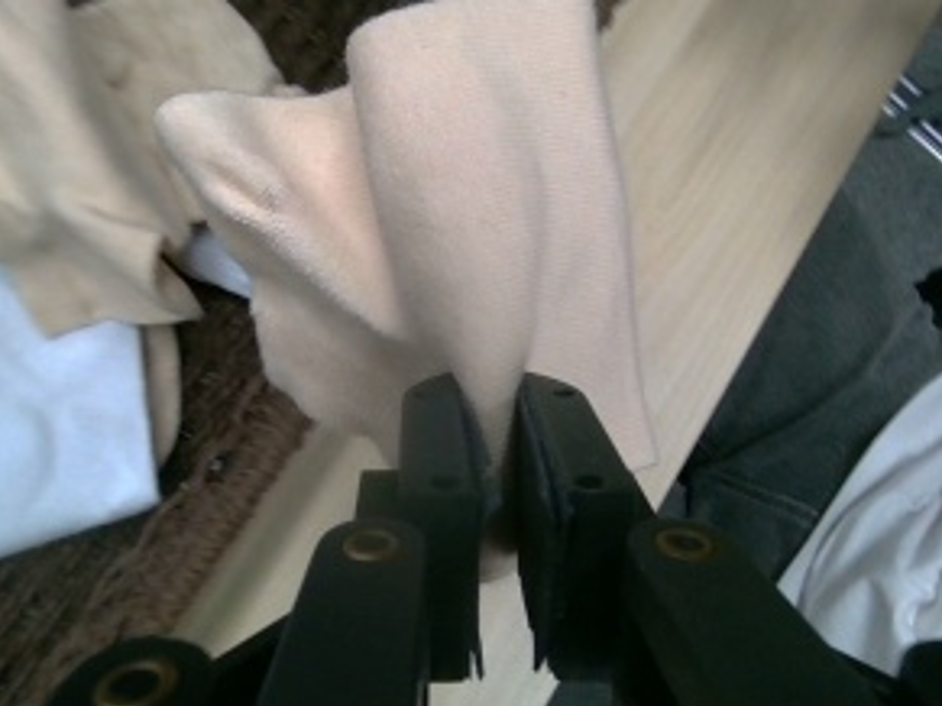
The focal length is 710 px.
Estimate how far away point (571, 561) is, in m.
0.078
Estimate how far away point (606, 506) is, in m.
0.076
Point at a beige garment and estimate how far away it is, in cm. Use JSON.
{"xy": [412, 199], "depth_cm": 9.7}
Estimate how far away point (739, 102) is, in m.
0.337
